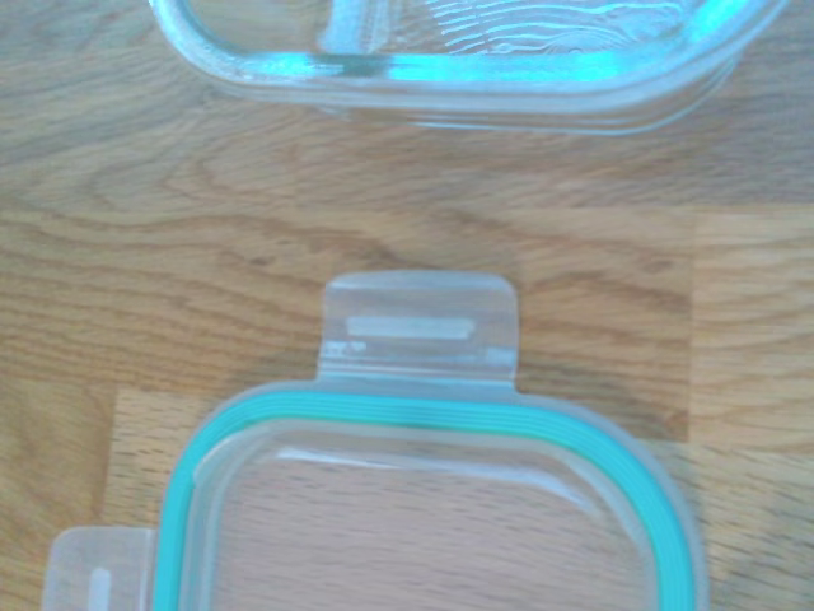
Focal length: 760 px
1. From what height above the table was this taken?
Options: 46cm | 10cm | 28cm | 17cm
17cm
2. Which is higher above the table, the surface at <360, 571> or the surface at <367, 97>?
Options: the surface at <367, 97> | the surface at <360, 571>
the surface at <367, 97>
